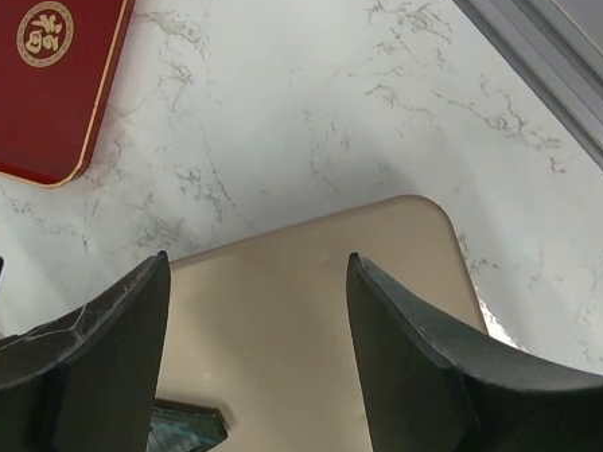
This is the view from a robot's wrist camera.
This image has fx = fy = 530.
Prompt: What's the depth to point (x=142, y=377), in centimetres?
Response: 11.5 centimetres.

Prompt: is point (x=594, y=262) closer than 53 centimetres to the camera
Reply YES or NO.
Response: YES.

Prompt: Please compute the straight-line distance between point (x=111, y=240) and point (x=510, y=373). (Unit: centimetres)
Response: 35.7 centimetres.

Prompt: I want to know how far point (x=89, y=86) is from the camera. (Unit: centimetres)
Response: 39.3 centimetres.

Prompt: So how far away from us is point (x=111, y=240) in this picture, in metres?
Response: 0.387 metres.

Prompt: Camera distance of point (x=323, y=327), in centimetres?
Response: 27.1 centimetres.

